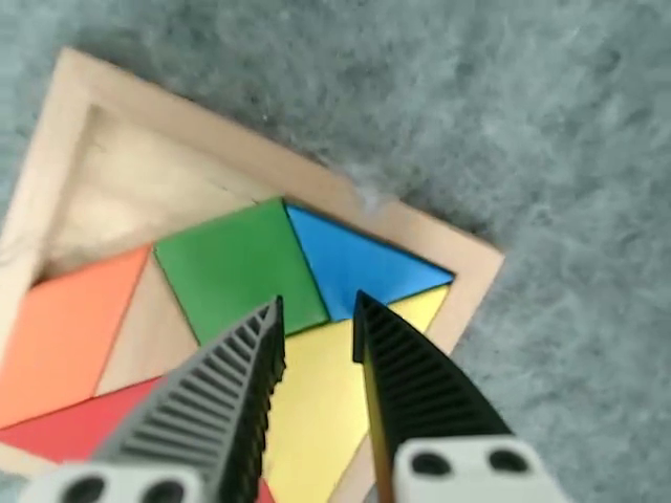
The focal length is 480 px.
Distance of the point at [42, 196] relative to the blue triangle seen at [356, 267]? 0.082 m
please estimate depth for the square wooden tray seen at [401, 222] 0.124 m
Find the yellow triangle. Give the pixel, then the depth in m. [316, 402], 0.135 m
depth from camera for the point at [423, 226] 0.124 m
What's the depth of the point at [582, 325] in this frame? 0.139 m
